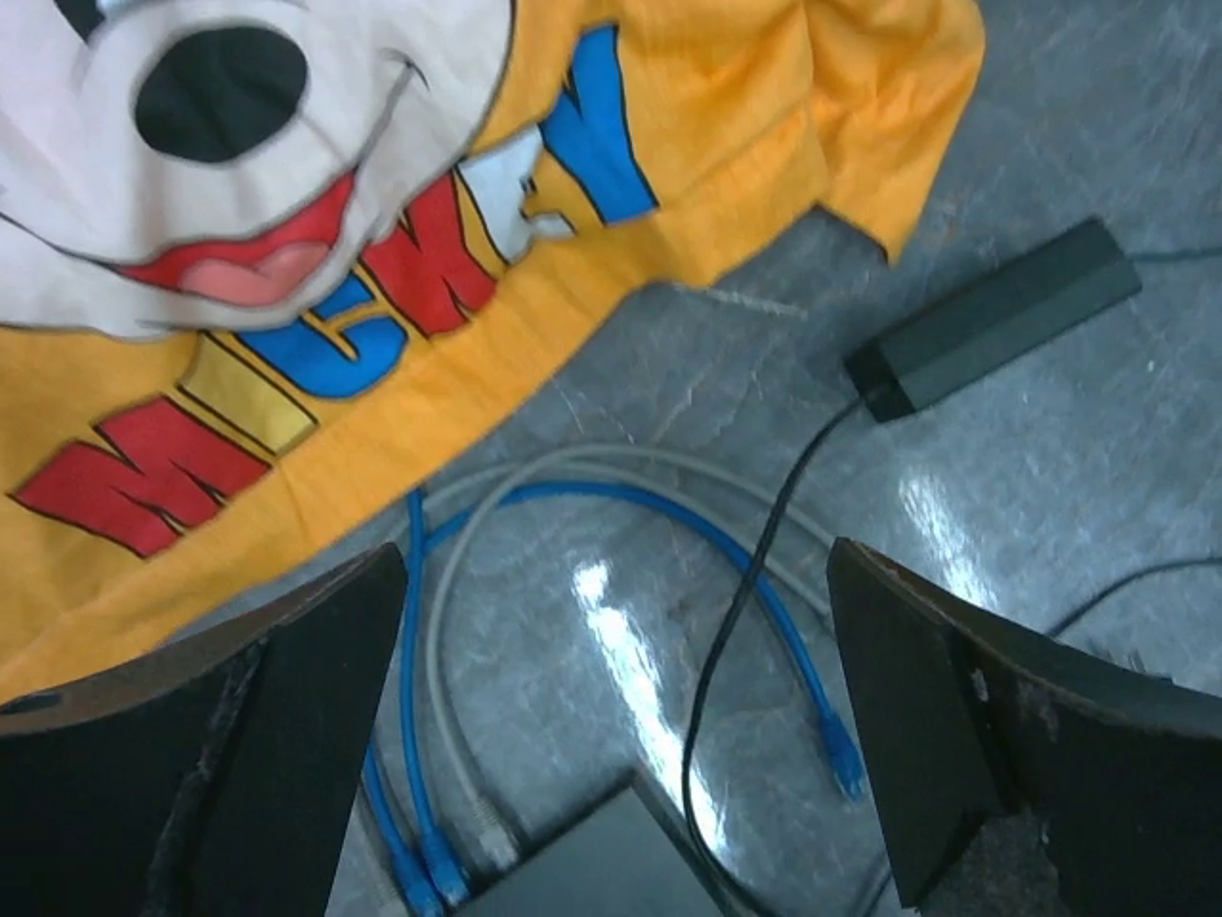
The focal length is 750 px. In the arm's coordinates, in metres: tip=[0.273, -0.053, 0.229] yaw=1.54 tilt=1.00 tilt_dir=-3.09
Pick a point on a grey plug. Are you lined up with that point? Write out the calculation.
Grey plug: at (491, 835)
Where the gripper would land, going straight down: (671, 553)
Gap right in the picture ≈ -0.084 m
Gap up in the picture ≈ -0.132 m
Picture right, in the arm's axes = (cos(yaw), sin(yaw)) = (cos(1.54), sin(1.54)) = (0.031, 1.000)
Picture up, in the arm's axes = (-sin(yaw), cos(yaw)) = (-1.000, 0.031)
Move = gap right × picture right + gap up × picture up = -0.084 × (0.031, 1.000) + (-0.132) × (-1.000, 0.031) = (0.129, -0.088) m
New position = tip + move = (0.273, -0.053) + (0.129, -0.088) = (0.402, -0.141) m
Distance to move = √(0.129² + (-0.088)²) = 0.156 m
Lined up (within 0.02 m)? 0.156 ≥ 0.02, so no
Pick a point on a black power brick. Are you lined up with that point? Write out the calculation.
Black power brick: at (993, 314)
Where the gripper would land, going straight down: (671, 553)
Gap right in the picture ≈ 0.136 m
Gap up in the picture ≈ 0.097 m
Picture right, in the arm's axes = (cos(yaw), sin(yaw)) = (cos(1.54), sin(1.54)) = (0.031, 1.000)
Picture up, in the arm's axes = (-sin(yaw), cos(yaw)) = (-1.000, 0.031)
Move = gap right × picture right + gap up × picture up = 0.136 × (0.031, 1.000) + 0.097 × (-1.000, 0.031) = (-0.093, 0.139) m
New position = tip + move = (0.273, -0.053) + (-0.093, 0.139) = (0.180, 0.086) m
Distance to move = √((-0.093)² + 0.139²) = 0.167 m
Lined up (within 0.02 m)? 0.167 ≥ 0.02, so no
